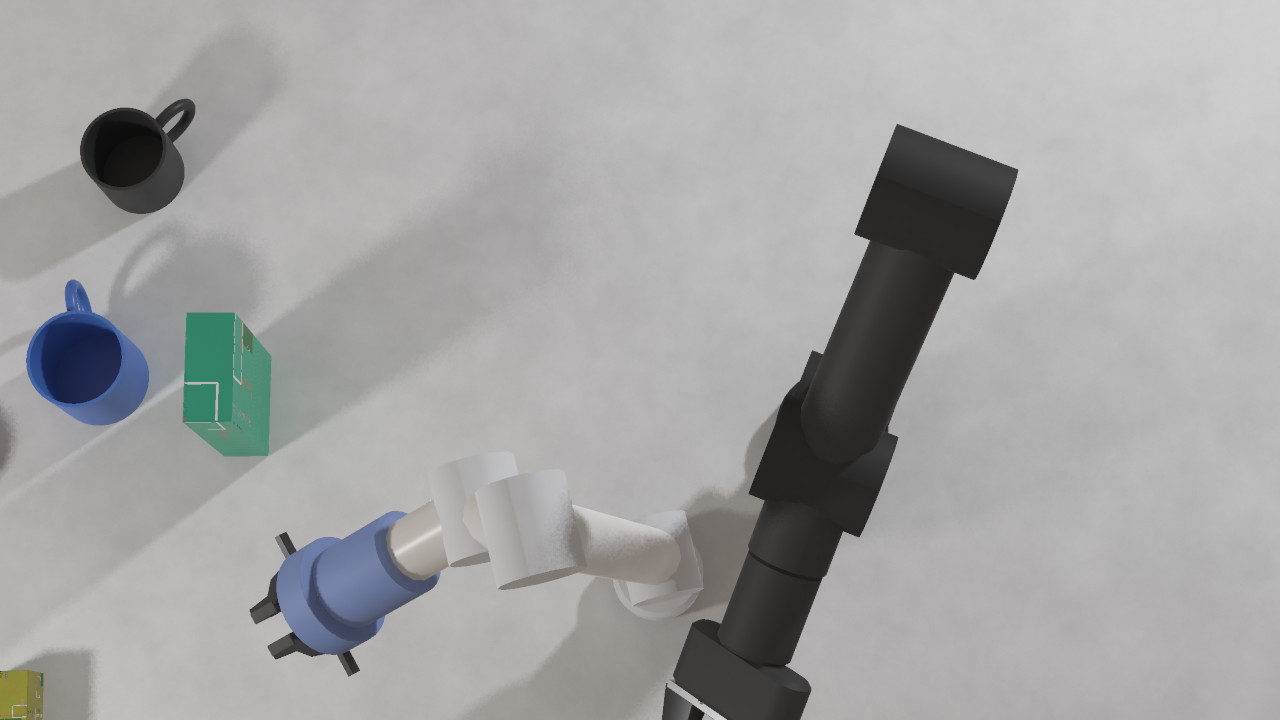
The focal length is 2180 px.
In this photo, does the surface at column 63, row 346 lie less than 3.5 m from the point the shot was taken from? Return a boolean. true
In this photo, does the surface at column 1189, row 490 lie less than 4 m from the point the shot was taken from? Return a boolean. true
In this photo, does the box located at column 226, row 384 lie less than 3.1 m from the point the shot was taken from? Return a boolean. true
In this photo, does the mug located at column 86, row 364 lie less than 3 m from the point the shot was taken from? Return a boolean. true
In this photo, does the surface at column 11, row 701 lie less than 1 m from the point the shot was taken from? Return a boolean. false
